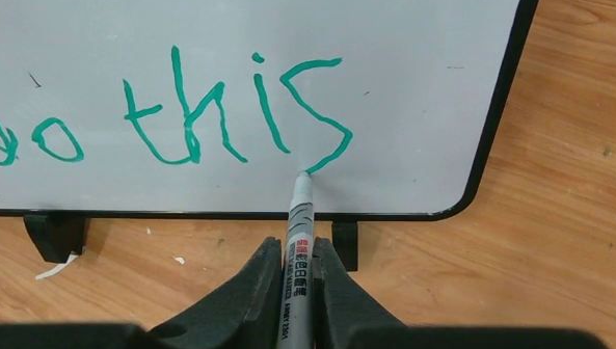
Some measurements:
Question: Which one is more in the foreground, point 331,283 or point 494,194?
Answer: Point 331,283.

Question: Of point 338,49 and point 533,240, which one is farther from the camera?
Answer: Point 533,240.

Question: How much distance separates the camera from point 584,47? I need it in cm.
Answer: 26.9 centimetres.

Question: Is the camera more than 63 centimetres away from point 82,247? Return a boolean.
Answer: False

Question: What's the depth of point 239,143 in this frame? I need it in cm.
Answer: 20.0 centimetres.

Question: Taking depth into account, what's the distance between point 82,247 and point 533,240? I need it in cm.
Answer: 25.8 centimetres.

Question: Roughly how far is point 584,47 from point 239,143 in the actual scene? I need it in cm.
Answer: 22.0 centimetres.

